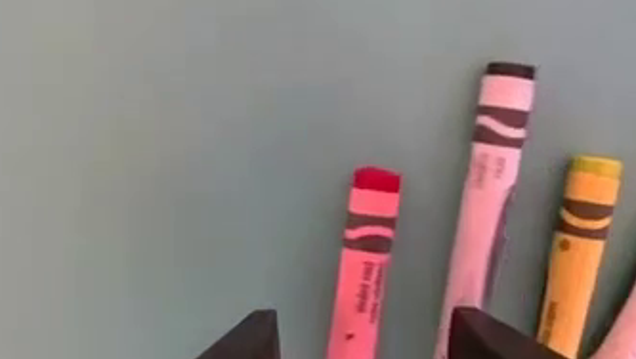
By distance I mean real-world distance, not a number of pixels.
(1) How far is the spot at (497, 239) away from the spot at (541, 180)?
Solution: 0.015 m
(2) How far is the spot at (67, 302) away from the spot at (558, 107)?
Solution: 0.096 m
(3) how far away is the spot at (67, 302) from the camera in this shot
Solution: 0.112 m
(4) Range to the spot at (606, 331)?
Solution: 0.120 m
